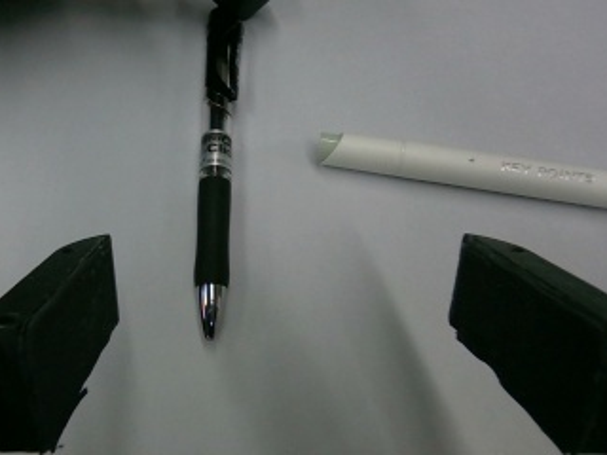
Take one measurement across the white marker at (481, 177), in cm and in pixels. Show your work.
Physical size ≈ 1.2 cm
Opposite edges: (480, 190), (485, 155)
Size in the image = √((485 − 480)² + (190 − 155)²) = 35 px
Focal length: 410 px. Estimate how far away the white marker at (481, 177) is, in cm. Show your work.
Distance from the camera = focal length × physical size / size in the image = 410 × 1.2 / 35 = 14.1 cm
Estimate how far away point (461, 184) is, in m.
0.145
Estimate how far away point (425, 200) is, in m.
0.147
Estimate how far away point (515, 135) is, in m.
0.156
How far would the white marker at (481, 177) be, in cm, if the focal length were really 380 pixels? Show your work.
Distance from the camera = focal length × physical size / size in the image = 380 × 1.2 / 35 = 13.0 cm
